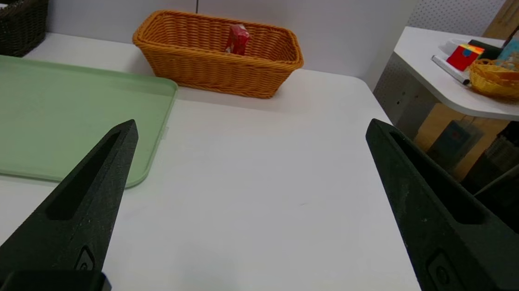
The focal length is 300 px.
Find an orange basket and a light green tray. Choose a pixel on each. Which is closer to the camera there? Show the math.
Orange basket: pixel (228, 72), depth ≈ 51.3 cm
Light green tray: pixel (21, 112), depth ≈ 42.9 cm
Compare the depths: 42.9 < 51.3
Answer: light green tray
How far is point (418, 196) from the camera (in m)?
0.084
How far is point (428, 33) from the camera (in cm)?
109.6
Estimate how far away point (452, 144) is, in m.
1.586
